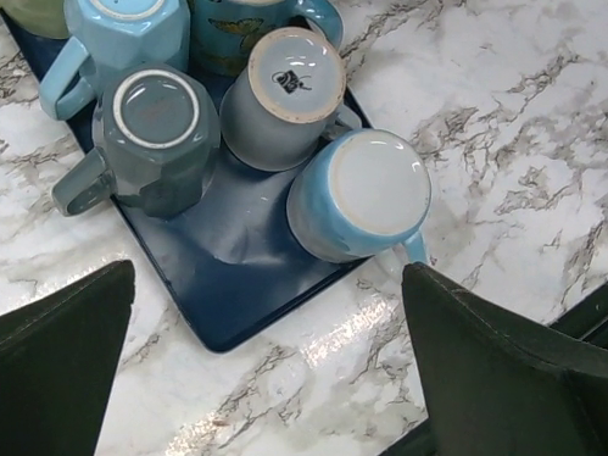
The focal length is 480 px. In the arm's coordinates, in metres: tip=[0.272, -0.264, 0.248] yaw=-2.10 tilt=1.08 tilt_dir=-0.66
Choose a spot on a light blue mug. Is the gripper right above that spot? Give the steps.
Light blue mug: at (126, 3)
Spot straight below the gripper: (209, 293)
Error right in the picture: about -0.060 m
Error up in the picture: about 0.163 m
Picture right, in the arm's axes = (cos(yaw), sin(yaw)) = (cos(-2.10), sin(-2.10)) = (-0.505, -0.863)
Picture up, in the arm's axes = (-sin(yaw), cos(yaw)) = (0.863, -0.505)
Move = error right * picture right + error up * picture up = -0.060 * (-0.505, -0.863) + 0.163 * (0.863, -0.505) = (0.171, -0.031) m
Target = tip + move = (0.272, -0.264) + (0.171, -0.031) = (0.443, -0.295) m
Distance to move = sqrt(0.171^2 + (-0.031)^2) = 0.174 m
Lined up (within 0.02 m)? 0.174 >= 0.02, so no
